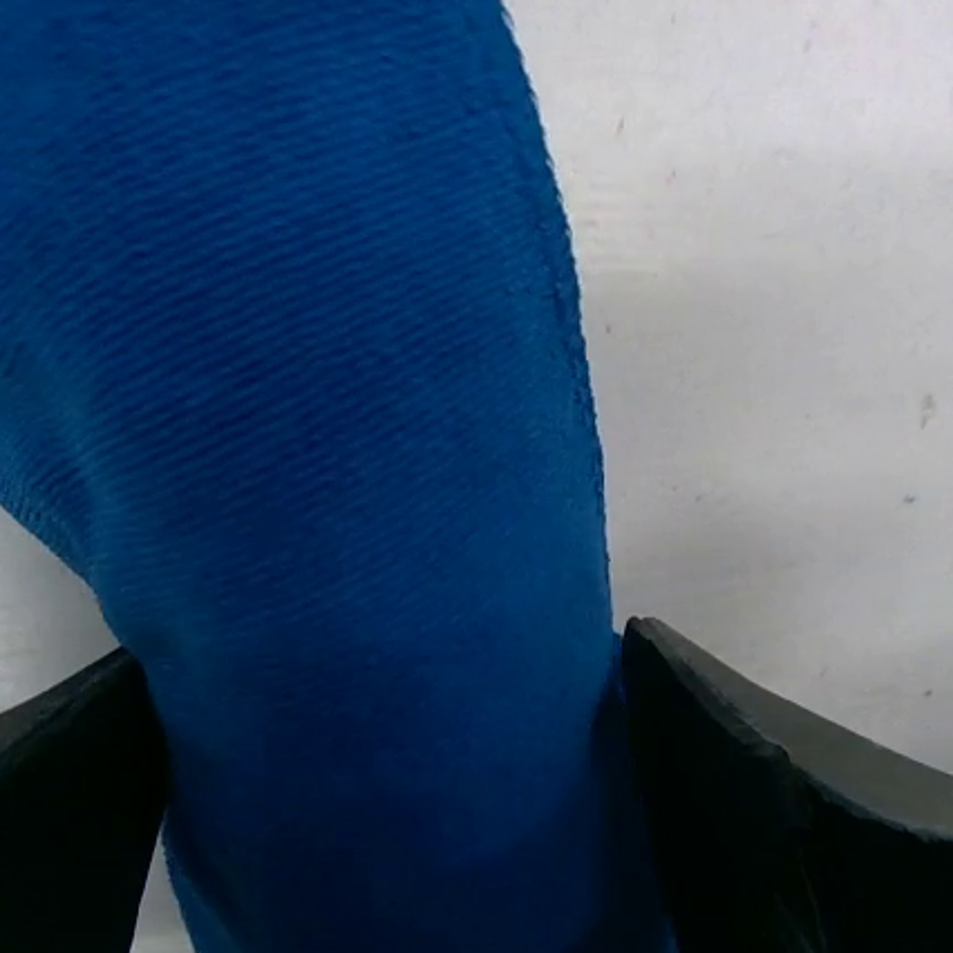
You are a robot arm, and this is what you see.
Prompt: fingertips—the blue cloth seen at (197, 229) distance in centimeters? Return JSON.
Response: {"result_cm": 8.2}

